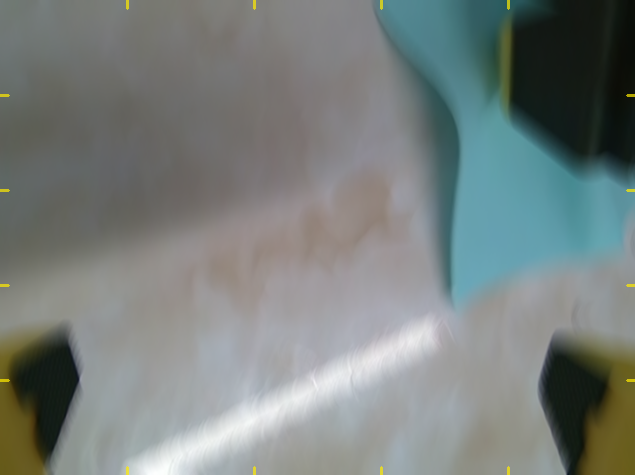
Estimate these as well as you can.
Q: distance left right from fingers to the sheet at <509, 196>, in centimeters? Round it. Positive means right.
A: 9
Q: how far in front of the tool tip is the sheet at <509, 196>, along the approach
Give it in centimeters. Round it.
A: 12
